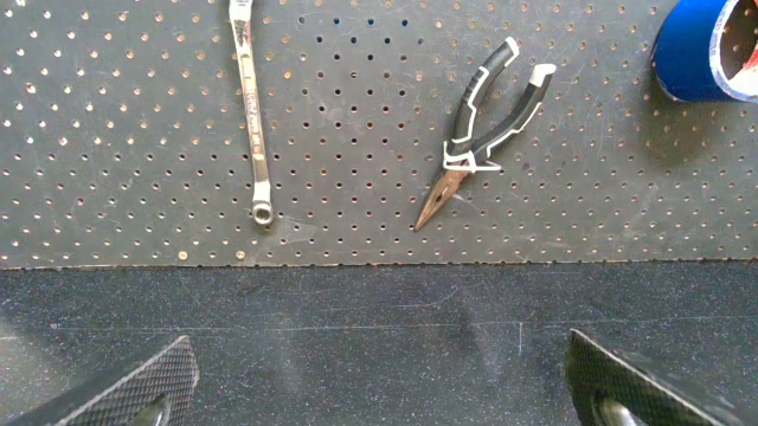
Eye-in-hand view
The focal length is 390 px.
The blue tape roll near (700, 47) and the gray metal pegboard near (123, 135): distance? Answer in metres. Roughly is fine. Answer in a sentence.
Measured point to point, the blue tape roll near (700, 47) and the gray metal pegboard near (123, 135) are 0.44 m apart.

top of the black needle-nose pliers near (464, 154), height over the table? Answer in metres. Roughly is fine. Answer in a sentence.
The top of the black needle-nose pliers near (464, 154) is 0.18 m above the table.

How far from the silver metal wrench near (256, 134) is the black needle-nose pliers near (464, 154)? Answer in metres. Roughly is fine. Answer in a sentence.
The straight-line distance between the black needle-nose pliers near (464, 154) and the silver metal wrench near (256, 134) is 0.17 m.

